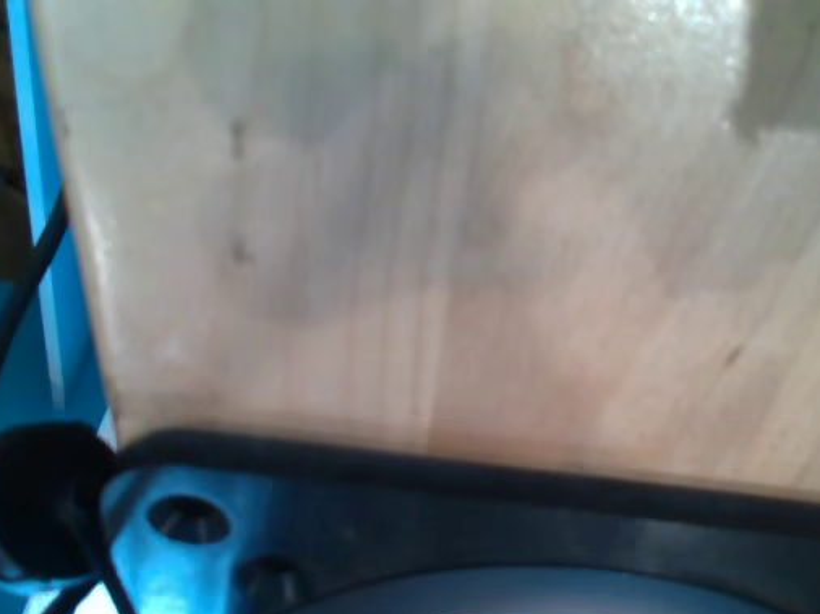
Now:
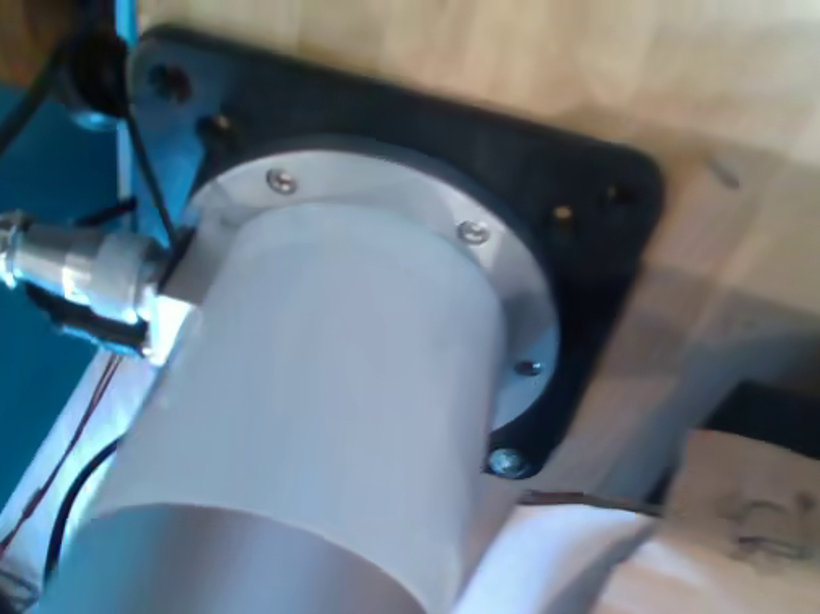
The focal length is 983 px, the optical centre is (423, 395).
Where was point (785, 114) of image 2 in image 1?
out of view
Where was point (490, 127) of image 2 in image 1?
[800, 537]
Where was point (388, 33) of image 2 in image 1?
[609, 410]
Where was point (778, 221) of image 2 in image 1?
out of view
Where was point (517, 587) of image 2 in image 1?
out of view
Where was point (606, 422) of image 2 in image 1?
out of view
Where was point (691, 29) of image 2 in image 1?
out of view
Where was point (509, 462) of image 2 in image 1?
out of view
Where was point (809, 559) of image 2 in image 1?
out of view
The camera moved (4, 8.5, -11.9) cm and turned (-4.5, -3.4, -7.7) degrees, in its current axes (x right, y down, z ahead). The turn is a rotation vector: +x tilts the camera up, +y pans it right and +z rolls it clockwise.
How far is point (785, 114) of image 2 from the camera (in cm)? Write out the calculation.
Same point in image 1: out of view, so can't triangulate
Depth ≈ 24.2 cm
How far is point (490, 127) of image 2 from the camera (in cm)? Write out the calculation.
Same point in image 1: (800, 537)
Lens distortion: small
With the camera's turn undone = (800, 537) rotated by (4.5, 3.4, 7.7) degrees = (846, 515)
Parallax in y = 515 − 127 = 388 px
Pixels from centre = 515 − 395 = 120 px
Depth = (focal length × move down − pixels from centre × move ahead) ÷ parallax = (983 × 8.5 − 120 × (-11.9)) ÷ 388 = (8355.5 − (-1428)) ÷ 388 = 9783.5 ÷ 388 = 25.2 cm
